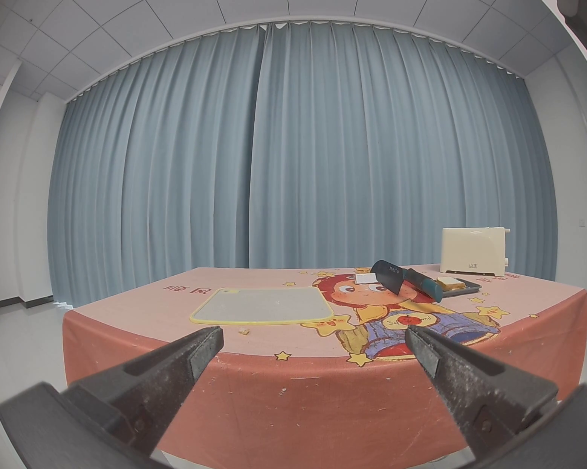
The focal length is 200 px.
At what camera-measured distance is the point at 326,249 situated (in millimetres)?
1257

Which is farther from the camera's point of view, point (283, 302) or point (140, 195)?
point (140, 195)

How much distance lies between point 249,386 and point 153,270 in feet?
5.35

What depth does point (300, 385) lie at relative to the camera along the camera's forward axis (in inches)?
7.14

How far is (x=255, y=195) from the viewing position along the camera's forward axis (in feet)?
4.14

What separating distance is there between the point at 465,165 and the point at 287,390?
71.27 inches

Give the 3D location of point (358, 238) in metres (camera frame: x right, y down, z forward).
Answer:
(0.425, 0.025, 1.233)

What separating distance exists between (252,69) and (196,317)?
1.75m

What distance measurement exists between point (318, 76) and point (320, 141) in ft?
1.93

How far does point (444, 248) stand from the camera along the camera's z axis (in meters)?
0.56

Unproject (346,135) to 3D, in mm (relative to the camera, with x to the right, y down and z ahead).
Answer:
(358, -685, 1236)

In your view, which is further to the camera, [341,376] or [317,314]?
[317,314]

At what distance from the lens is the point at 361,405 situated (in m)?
0.17

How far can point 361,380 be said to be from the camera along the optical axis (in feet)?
0.58

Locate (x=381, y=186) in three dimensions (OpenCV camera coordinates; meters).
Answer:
(0.583, -0.325, 1.215)

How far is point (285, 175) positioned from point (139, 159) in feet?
4.27

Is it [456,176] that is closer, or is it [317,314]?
[317,314]

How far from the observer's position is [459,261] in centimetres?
52.1

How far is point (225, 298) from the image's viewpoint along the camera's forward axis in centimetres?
41.5

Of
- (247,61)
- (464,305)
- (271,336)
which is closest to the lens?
(271,336)

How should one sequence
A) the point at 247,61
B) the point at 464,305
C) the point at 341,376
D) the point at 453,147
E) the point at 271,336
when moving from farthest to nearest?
the point at 247,61
the point at 453,147
the point at 464,305
the point at 271,336
the point at 341,376

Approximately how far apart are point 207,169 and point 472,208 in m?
2.03

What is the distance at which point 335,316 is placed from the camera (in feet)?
1.06
